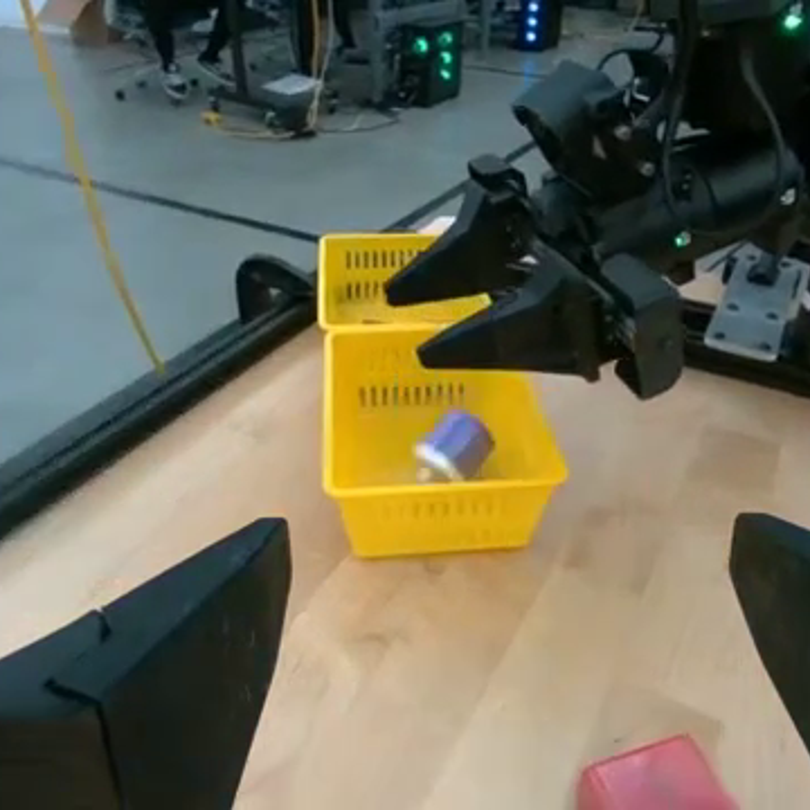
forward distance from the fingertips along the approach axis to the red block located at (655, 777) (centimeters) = 9.8
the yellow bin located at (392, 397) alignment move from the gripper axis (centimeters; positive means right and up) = [-4.2, -9.5]
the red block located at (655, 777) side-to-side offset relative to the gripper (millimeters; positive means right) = 65
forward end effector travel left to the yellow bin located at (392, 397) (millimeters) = 347
